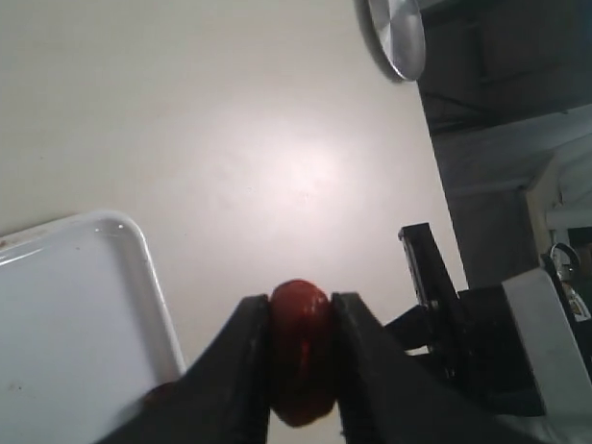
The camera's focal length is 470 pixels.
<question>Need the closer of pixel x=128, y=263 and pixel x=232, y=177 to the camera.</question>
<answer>pixel x=128, y=263</answer>
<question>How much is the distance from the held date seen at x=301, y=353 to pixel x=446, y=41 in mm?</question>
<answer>3911mm</answer>
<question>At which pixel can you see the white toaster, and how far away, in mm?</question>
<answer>There isn't a white toaster in this view.</answer>
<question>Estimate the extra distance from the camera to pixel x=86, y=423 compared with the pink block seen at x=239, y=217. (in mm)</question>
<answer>I can't answer that: there isn't a pink block in the photo.</answer>
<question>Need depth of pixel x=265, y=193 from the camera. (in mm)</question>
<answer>466mm</answer>
